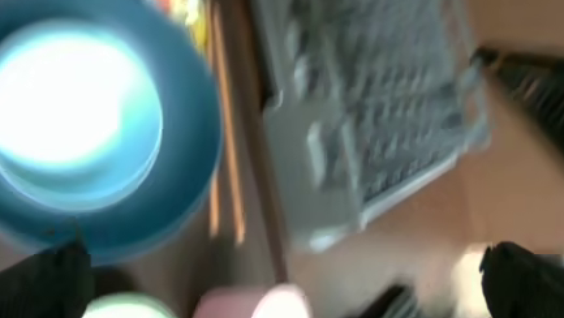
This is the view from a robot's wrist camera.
lateral delta fingertips to the large dark-blue plate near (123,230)
Answer in a sentence. -> Taken left-right from the claw, the large dark-blue plate is located 122 millimeters left.
If we only count the gripper's forward direction, how far is the large dark-blue plate from the fingertips? Answer in a sentence. -> In the gripper's forward direction, the gap from the tips to the large dark-blue plate measures 172 millimeters.
